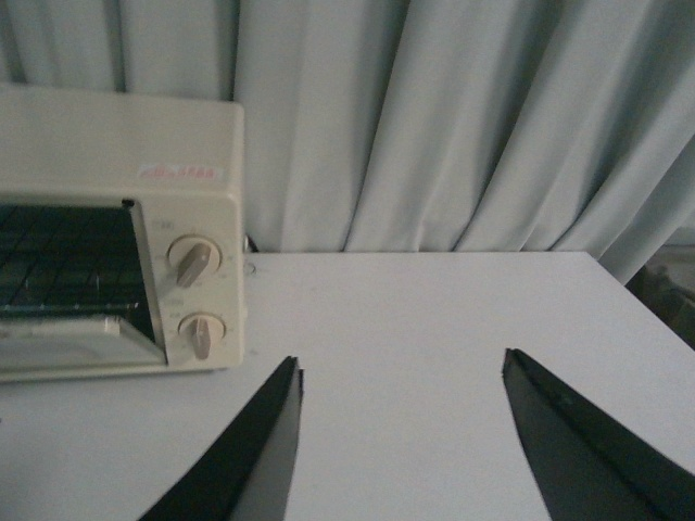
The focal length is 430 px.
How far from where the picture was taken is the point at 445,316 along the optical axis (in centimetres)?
54.4

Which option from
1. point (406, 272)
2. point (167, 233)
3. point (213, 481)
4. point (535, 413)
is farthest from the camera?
point (406, 272)

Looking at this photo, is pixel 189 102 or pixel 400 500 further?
pixel 189 102

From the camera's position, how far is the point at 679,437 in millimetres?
448

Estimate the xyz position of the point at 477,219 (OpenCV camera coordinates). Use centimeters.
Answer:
(18.5, -6.6, 61.8)

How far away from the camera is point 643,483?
2.39 inches

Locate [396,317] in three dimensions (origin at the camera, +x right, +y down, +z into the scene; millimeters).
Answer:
(59, 63, 528)

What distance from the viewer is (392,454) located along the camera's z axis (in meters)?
0.382

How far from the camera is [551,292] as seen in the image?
0.617 metres

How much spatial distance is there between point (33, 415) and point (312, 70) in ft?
1.322

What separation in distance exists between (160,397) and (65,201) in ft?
0.657

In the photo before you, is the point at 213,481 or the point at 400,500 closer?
the point at 213,481

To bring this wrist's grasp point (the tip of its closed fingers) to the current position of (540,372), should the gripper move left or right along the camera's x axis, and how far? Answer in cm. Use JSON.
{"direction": "right", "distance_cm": 3.1}

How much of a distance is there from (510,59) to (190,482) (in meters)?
0.529

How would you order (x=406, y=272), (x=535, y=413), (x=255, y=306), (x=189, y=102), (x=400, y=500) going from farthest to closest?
(x=406, y=272), (x=255, y=306), (x=189, y=102), (x=400, y=500), (x=535, y=413)

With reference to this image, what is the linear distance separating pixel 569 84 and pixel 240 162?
1.270 feet

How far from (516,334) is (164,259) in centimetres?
42.0

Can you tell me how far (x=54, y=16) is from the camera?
365 mm

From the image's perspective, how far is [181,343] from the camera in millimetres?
358

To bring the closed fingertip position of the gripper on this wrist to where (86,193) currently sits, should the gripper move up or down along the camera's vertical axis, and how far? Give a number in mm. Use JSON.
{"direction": "up", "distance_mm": 67}

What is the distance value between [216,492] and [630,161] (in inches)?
26.57

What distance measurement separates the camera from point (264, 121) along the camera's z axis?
1.502 feet

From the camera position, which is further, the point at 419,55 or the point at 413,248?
the point at 413,248

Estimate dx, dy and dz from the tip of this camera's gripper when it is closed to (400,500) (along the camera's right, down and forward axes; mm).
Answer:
(35, 170, 250)

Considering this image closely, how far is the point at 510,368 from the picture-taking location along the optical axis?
0.096m

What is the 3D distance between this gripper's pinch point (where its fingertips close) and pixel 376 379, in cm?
36.2

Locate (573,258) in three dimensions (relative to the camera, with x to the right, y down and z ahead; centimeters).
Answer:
(36.8, -1.1, 70.1)
